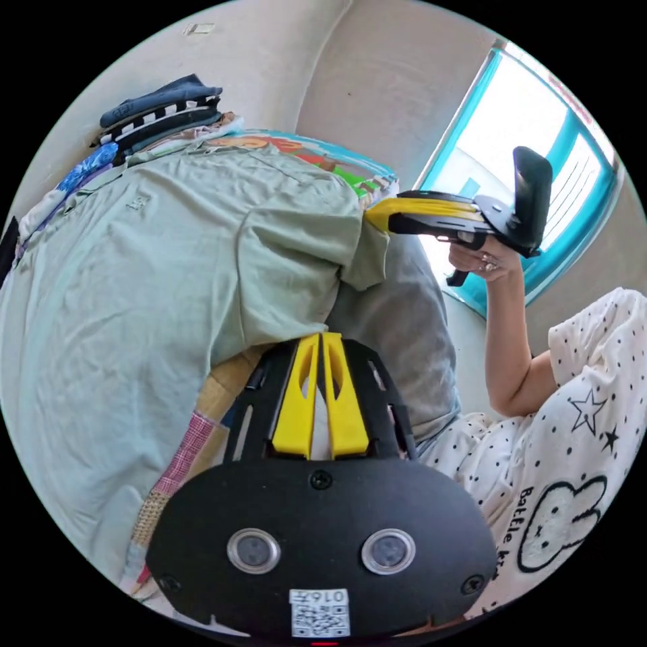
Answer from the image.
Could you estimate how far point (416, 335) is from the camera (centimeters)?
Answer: 33.4 centimeters
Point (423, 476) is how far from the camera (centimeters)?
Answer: 4.4 centimeters
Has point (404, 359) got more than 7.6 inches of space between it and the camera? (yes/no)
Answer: yes
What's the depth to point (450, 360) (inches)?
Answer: 13.9 inches
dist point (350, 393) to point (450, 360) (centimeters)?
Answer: 37.5 centimeters
